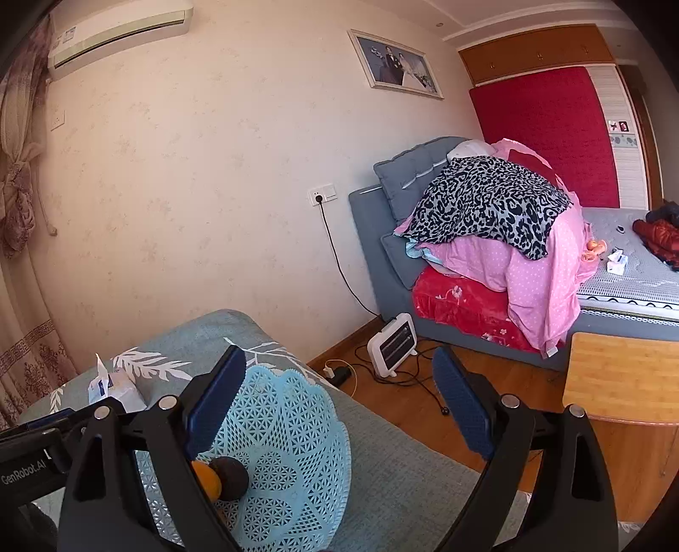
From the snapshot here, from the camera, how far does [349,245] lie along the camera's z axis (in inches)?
60.11

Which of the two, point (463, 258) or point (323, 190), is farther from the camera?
point (323, 190)

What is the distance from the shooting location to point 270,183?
1.224 metres

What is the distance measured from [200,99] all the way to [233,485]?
1443 mm

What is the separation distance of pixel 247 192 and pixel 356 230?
682mm

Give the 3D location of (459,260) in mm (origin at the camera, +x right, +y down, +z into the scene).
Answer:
(573, -85, 1125)

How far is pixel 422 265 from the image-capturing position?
4.438 ft

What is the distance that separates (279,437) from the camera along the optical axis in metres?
0.201

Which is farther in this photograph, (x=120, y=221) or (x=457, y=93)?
(x=457, y=93)

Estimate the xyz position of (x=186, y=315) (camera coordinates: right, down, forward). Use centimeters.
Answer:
(-67.6, 16.7, 103.6)

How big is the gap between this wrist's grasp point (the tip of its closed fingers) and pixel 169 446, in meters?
0.093

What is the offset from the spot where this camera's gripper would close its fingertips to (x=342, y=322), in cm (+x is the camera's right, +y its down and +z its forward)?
(3.4, 23.0, 142.3)

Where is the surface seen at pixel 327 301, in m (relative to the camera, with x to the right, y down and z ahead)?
(-0.048, 0.130, 1.477)

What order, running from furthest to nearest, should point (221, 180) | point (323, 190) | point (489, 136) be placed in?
point (489, 136)
point (323, 190)
point (221, 180)

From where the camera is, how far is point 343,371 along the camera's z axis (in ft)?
4.481

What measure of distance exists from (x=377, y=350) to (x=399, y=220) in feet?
2.455

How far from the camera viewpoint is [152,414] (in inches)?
2.40

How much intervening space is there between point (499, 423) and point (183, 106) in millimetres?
1452

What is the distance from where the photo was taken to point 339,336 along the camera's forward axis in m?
1.547

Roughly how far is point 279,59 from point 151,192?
1.069 m

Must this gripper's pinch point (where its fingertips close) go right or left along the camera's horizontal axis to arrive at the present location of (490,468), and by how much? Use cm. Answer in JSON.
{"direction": "right", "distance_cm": 3.7}

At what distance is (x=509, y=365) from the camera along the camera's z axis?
101.0 cm

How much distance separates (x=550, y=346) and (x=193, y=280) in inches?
60.17

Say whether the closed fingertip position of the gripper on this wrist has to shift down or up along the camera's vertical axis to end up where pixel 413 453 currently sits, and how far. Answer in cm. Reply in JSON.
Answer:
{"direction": "down", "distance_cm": 9.7}

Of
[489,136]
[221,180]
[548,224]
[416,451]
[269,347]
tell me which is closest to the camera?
[416,451]

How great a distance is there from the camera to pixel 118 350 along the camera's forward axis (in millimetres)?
838

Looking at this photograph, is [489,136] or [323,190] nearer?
[323,190]
